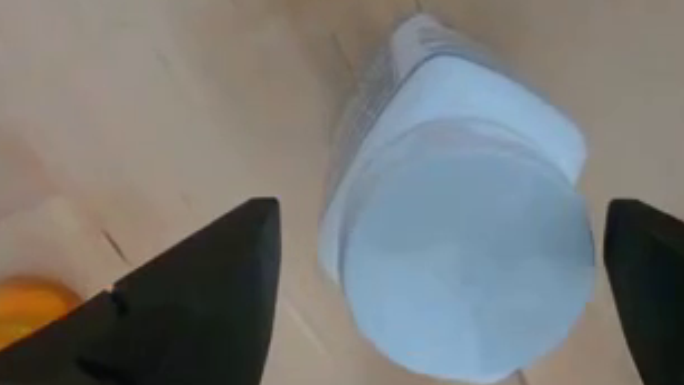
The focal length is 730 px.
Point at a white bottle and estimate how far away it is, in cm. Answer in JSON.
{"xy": [457, 231], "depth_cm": 10.4}
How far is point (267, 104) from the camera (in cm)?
18.6
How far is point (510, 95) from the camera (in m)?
0.12
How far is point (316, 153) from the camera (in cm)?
19.0
